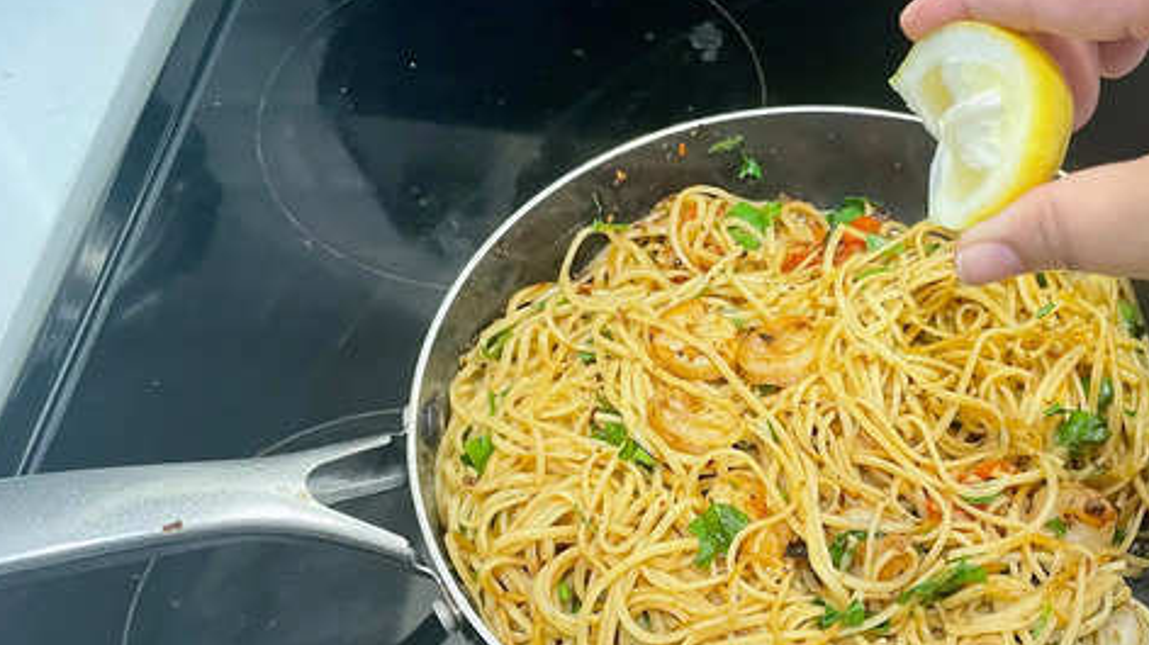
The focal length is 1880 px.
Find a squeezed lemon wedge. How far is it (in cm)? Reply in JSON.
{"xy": [984, 118], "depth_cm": 53.7}
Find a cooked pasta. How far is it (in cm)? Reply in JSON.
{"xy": [809, 485], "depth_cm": 62.3}
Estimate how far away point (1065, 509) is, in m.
0.63
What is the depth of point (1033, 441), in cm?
64.4
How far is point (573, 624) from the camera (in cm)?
60.7
